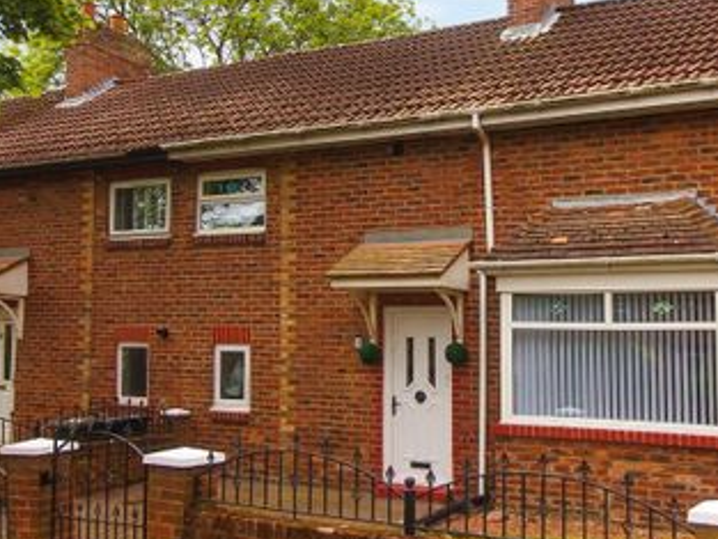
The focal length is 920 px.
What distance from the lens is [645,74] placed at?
10.3 meters

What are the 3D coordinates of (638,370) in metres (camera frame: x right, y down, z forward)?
(2.96, 1.07, 9.60)

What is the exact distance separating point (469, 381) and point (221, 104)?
269 inches

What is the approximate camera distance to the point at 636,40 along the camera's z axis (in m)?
11.7

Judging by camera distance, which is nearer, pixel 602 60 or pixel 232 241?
pixel 602 60

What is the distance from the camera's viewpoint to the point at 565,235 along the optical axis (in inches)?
397

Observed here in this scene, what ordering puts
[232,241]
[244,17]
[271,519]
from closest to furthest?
1. [271,519]
2. [232,241]
3. [244,17]

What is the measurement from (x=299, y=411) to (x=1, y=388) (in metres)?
6.41

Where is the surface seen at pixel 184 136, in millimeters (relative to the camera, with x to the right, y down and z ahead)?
(-2583, -2014, 14093)

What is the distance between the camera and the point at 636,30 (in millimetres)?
12004

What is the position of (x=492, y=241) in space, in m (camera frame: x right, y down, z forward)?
(1.63, -0.34, 11.18)

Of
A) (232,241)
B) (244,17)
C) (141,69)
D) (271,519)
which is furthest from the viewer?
(244,17)

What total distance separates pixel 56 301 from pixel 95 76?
5919 millimetres

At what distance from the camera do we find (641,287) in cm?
942

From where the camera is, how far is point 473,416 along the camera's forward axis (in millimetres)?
11198

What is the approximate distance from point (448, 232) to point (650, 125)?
9.43ft

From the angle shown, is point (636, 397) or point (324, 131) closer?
point (636, 397)

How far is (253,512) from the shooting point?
7988 millimetres

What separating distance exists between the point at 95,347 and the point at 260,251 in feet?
11.8

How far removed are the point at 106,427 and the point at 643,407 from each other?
7.29 m

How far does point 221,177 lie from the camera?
13.9m

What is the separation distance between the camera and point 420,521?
7.29 metres

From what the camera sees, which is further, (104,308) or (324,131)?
(104,308)
